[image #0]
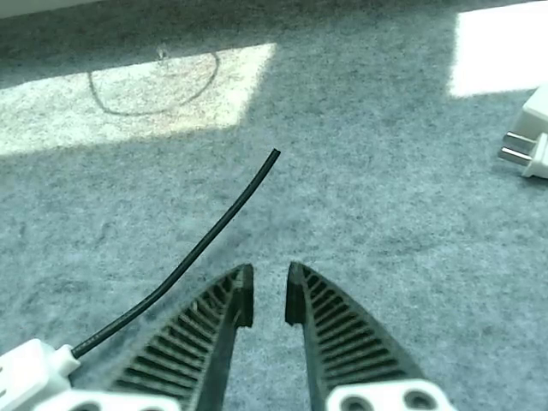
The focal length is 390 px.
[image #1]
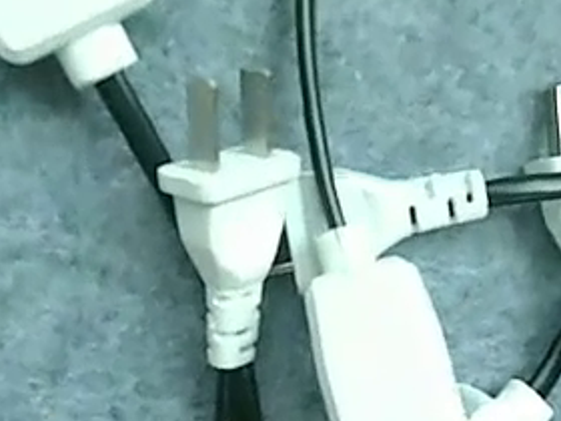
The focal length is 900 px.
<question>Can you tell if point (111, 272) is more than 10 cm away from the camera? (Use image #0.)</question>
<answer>yes</answer>
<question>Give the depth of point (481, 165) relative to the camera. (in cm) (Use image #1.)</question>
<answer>Close to 19.1 cm.</answer>
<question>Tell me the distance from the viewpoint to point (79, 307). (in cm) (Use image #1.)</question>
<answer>Estimated at 17.7 cm.</answer>
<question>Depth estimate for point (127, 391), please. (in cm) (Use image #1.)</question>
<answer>18.2 cm.</answer>
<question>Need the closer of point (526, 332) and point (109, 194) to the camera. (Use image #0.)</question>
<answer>Looks like point (526, 332).</answer>
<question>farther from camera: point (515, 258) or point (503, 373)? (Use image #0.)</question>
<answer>My answer is point (515, 258).</answer>
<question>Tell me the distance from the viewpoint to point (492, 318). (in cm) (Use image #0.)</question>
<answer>The camera is 16.5 cm from point (492, 318).</answer>
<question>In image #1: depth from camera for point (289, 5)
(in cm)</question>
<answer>Depth: 17.7 cm.</answer>
